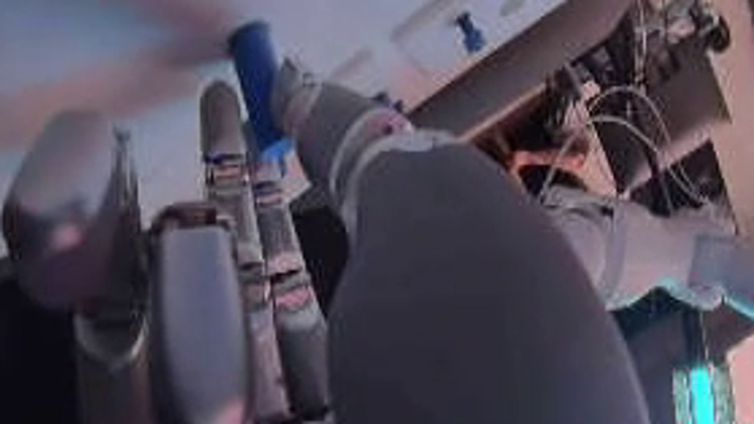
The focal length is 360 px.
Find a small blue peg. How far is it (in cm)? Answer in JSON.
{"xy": [255, 74], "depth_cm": 12.0}
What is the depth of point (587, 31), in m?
0.469
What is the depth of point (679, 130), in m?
1.154
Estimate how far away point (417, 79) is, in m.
0.295
